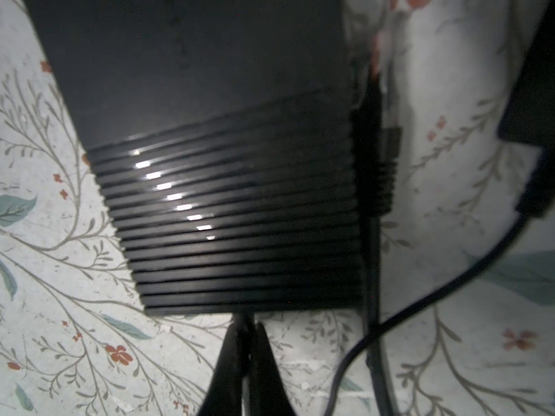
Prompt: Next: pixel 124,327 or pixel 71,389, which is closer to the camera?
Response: Pixel 124,327.

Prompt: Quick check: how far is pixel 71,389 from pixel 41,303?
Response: 6.8 cm.

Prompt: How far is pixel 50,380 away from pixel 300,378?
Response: 16.4 cm.

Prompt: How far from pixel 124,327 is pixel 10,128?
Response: 9.8 cm.

